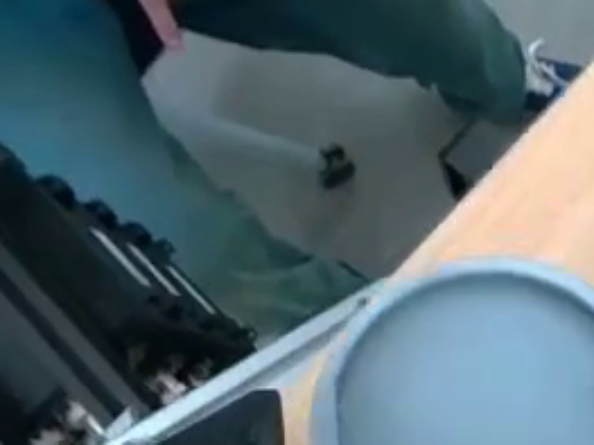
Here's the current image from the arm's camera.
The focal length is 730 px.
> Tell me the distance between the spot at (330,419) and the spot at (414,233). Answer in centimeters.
Roughly 92.1 cm in a straight line.
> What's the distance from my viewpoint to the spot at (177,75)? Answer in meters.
Maybe 1.211 m.
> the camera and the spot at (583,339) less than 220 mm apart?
yes
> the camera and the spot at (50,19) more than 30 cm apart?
yes
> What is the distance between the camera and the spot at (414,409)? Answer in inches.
Estimated at 5.7 in.
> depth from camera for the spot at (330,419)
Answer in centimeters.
It's about 14.5 cm away.
